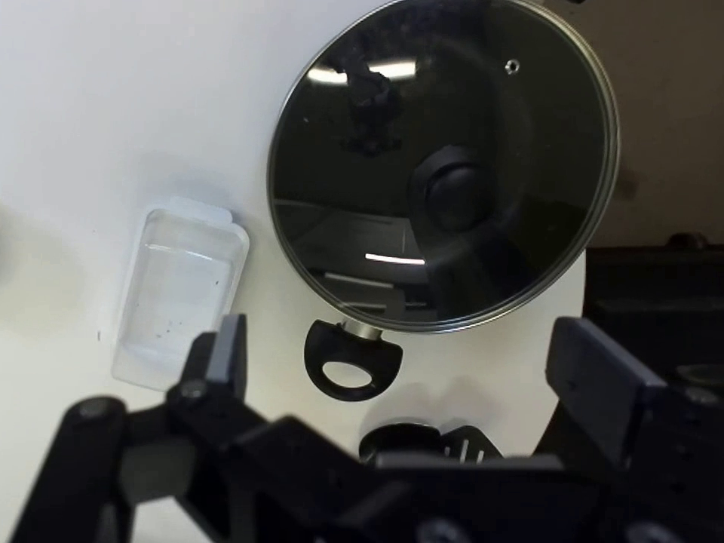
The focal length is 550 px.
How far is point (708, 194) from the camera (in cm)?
129.7
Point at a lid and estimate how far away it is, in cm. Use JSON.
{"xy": [351, 189], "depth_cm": 49.7}
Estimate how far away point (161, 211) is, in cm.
50.5
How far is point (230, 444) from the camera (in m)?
0.097
